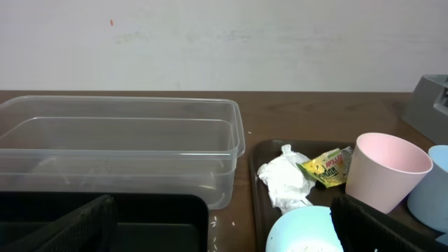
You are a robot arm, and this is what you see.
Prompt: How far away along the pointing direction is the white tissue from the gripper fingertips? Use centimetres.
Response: 17.1

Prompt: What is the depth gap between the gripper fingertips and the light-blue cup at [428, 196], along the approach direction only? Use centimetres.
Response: 12.7

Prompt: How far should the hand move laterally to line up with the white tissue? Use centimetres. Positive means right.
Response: 8.8

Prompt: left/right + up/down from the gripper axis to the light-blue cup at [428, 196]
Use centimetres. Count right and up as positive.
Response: [23.4, -11.4]

